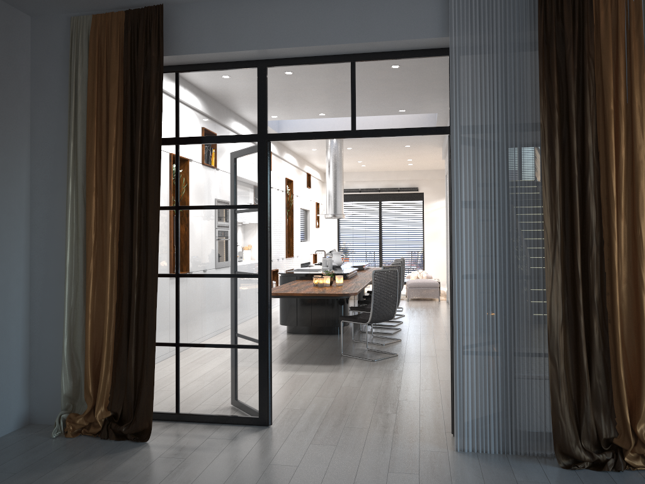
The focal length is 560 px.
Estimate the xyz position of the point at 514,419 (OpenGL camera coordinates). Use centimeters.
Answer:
(121, -121, -353)

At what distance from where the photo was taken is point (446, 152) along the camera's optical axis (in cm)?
1112

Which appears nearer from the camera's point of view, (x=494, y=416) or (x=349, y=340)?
(x=494, y=416)

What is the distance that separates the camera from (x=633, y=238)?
3.39 meters

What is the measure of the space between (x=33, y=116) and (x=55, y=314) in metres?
1.51

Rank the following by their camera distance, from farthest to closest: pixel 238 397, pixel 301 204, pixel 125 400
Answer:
1. pixel 301 204
2. pixel 238 397
3. pixel 125 400

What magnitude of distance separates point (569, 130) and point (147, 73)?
2870 mm

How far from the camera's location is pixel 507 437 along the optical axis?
356 cm

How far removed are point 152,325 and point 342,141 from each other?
7.55 meters

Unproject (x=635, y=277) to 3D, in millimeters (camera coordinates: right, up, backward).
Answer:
(1889, -303, -3365)

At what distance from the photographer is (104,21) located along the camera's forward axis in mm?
4106

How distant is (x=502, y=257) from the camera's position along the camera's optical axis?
357cm

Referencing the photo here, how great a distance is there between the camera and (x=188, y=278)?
4225mm

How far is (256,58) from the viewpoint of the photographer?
4.12 m

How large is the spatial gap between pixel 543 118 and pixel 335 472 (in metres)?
2.48

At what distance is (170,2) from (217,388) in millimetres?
2838

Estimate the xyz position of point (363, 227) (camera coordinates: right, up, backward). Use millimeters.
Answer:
(1253, 5, -16954)

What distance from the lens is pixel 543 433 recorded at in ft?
11.5

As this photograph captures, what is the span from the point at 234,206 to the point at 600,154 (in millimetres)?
2498

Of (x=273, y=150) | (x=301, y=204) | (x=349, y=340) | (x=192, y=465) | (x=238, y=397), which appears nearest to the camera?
(x=192, y=465)

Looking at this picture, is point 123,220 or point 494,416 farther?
point 123,220

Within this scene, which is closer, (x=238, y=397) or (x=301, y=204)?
(x=238, y=397)

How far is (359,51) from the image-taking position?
3.98 meters
